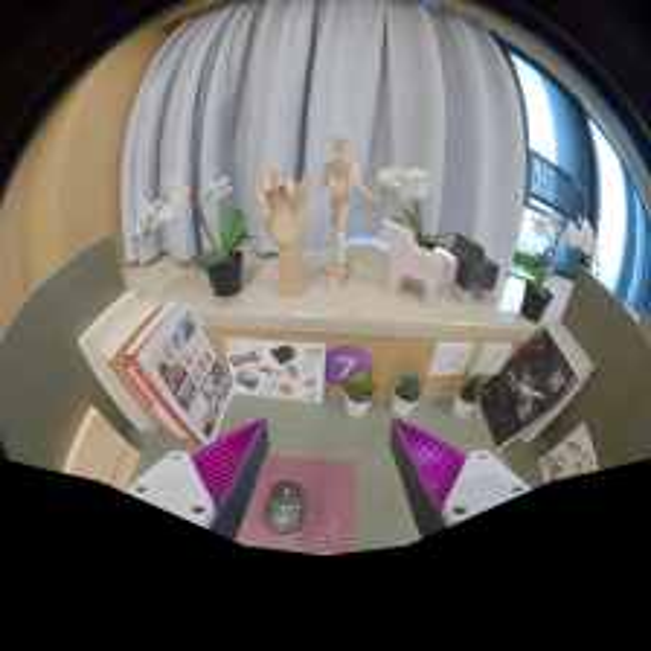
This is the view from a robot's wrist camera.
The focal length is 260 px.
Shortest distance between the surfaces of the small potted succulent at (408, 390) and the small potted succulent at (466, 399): 9 cm
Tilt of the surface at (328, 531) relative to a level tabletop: 0°
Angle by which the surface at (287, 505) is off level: 8°
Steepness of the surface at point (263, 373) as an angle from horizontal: 80°
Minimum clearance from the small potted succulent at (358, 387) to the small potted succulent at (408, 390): 5 cm
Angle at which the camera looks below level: 35°
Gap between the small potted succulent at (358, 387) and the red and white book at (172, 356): 26 cm
